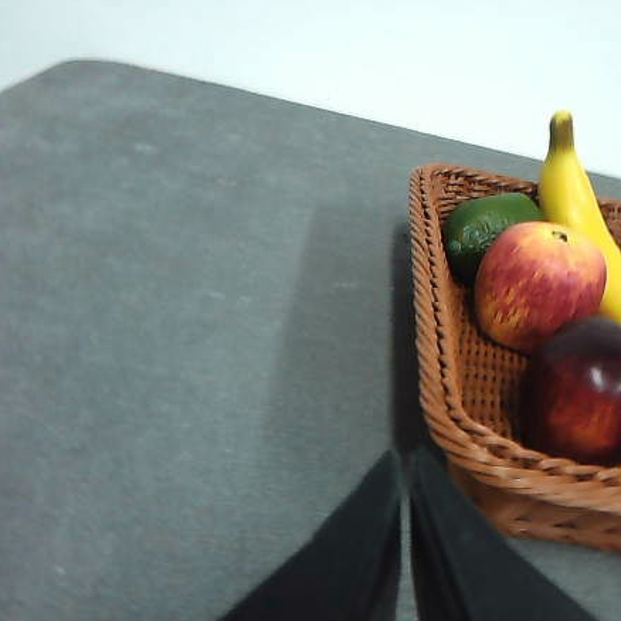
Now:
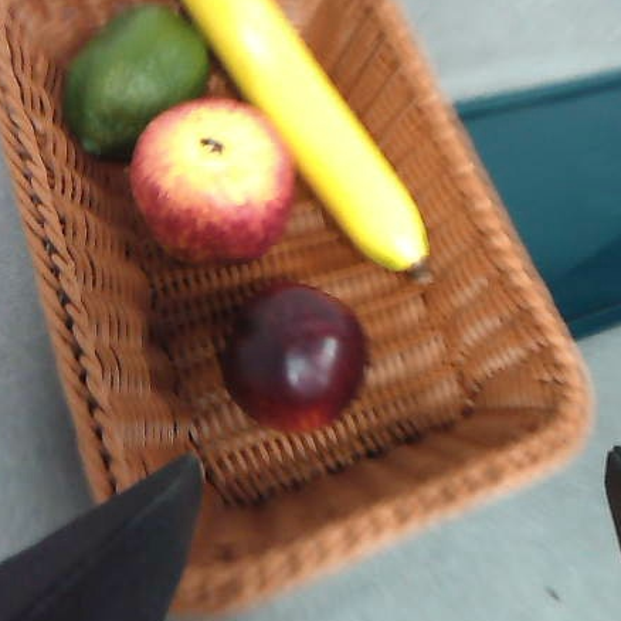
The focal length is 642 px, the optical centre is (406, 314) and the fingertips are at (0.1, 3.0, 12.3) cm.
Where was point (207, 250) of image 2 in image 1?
[526, 308]
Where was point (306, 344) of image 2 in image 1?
[608, 365]
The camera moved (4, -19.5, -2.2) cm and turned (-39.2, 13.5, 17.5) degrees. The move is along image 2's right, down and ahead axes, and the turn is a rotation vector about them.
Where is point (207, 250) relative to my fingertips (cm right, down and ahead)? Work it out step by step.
Same point in image 1: (526, 308)
Lens distortion: small
With the camera's turn undone = (526, 308) rotated by (39.2, -13.5, -17.5) degrees = (289, -234)
Shift in y = -234 - 250 = -484 px
Pixels from centre = -234 - 314 = -548 px
Depth = (focal length * move down - pixels from centre * move ahead) / shift = (642 * (-19.5) - (-548) * (-2.2)) / (-484) = (-12519 - 1205.6) / (-484) = -13724.6 / (-484) = 28.4 cm
Right of the camera = (x - centre x) * depth / focal length = (207 - 406) * 28.4 / 642 = -8.8 cm
Down from the camera = (y - centre y) * depth / focal length = (250 - 314) * 28.4 / 642 = -2.8 cm
From the fingertips = (right, down, depth) - fingertips = (-8.8, -2.8, 28.4) - (0.1, 3.0, 12.3) = (-8.9, -5.8, 16.1) cm
Between the fingers? no
